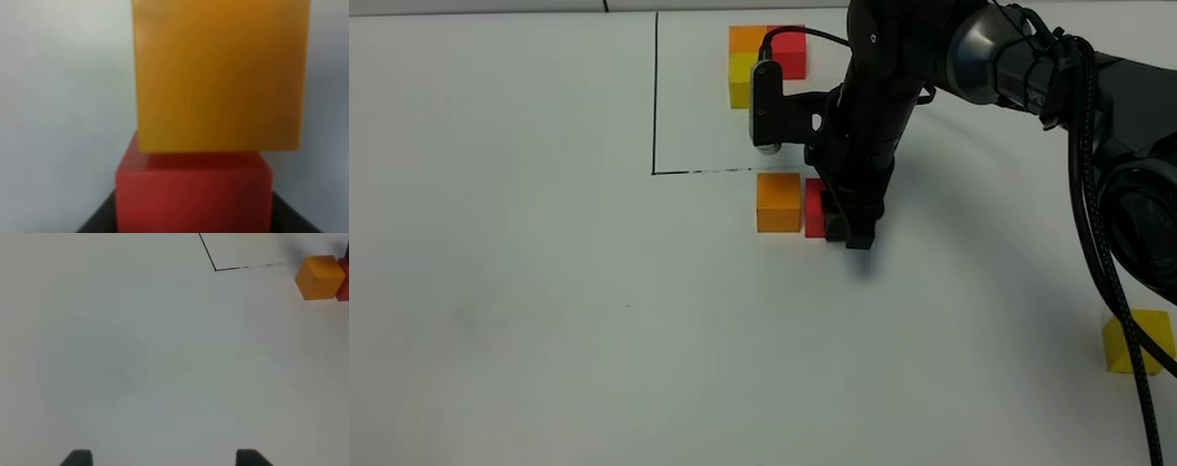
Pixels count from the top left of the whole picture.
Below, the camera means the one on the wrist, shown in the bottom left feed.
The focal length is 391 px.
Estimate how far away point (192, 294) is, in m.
0.519
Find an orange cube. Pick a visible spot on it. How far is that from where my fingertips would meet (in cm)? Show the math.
Where the fingertips would meet: pixel (167, 463), depth: about 12.4 cm
Orange cube: pixel (320, 277), depth: about 49.4 cm
Ahead = object depth - fingertip depth = 49.4 - 12.4 = 37.0 cm
Right of the fingertips: about 20.0 cm
Down from the fingertips: about -14.2 cm
Total distance = sqrt(ahead^2 + right^2 + down^2) = sqrt(37.0^2 + 20.0^2 + (-14.2)^2) = 44.4 cm
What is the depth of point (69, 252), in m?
0.556
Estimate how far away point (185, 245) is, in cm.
58.2
